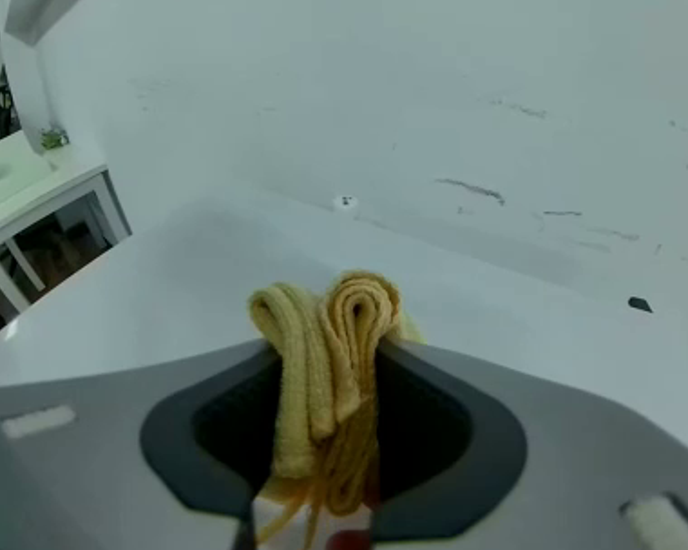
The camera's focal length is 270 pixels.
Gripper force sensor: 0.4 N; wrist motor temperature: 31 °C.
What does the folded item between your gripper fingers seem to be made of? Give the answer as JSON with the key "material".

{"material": "fabric"}

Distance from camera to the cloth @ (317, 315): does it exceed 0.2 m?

No.

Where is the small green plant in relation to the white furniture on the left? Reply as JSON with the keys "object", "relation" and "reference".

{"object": "green plant", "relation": "on", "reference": "white furniture on the left"}

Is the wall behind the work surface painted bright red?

No, the wall is white.

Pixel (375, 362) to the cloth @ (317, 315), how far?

0.027 m.

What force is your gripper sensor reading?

Your gripper force sensor reads 0.4 N.

